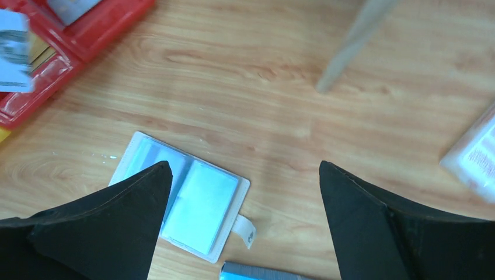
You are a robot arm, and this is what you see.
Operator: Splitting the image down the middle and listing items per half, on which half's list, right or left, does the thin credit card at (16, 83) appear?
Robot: Left
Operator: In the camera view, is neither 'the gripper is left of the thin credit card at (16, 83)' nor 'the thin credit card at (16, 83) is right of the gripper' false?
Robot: No
